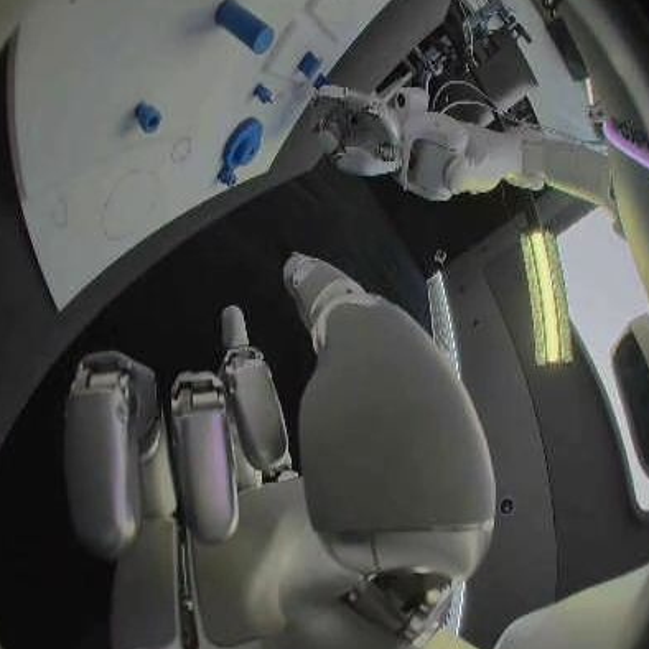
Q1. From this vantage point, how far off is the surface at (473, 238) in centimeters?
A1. approximately 234 centimetres

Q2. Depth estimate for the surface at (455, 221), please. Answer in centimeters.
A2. approximately 234 centimetres

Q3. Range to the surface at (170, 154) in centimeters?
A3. approximately 15 centimetres

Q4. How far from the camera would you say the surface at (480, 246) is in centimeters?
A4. approximately 225 centimetres

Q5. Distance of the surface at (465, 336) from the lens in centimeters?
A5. approximately 182 centimetres

